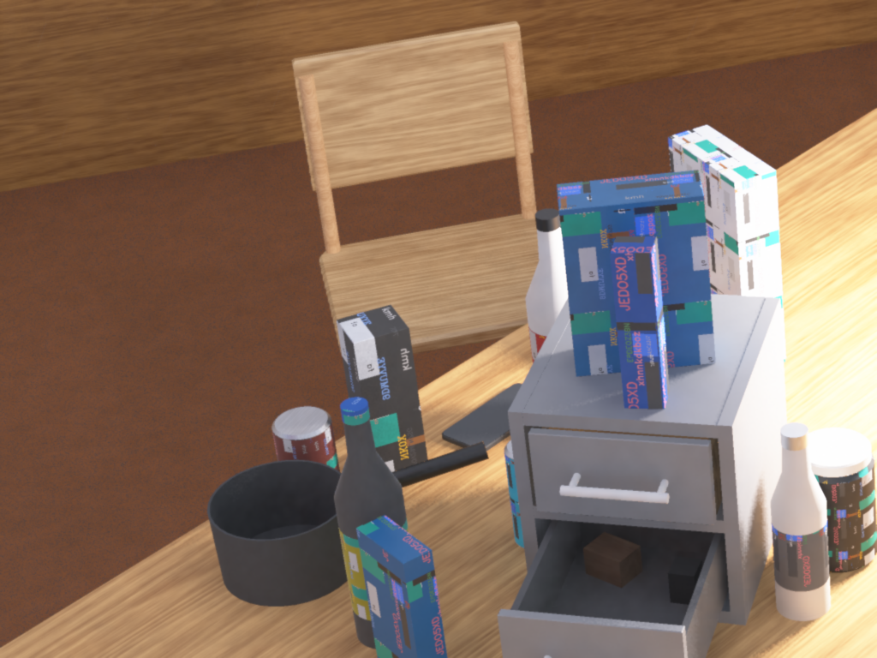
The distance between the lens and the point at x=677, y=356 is 2.6 m.
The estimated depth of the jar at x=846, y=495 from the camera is 2.6 m.
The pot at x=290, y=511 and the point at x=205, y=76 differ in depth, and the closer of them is the pot at x=290, y=511.
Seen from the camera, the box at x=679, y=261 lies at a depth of 2.5 m.
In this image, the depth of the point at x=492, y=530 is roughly 2.8 m.
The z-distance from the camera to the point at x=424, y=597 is 2.5 m.
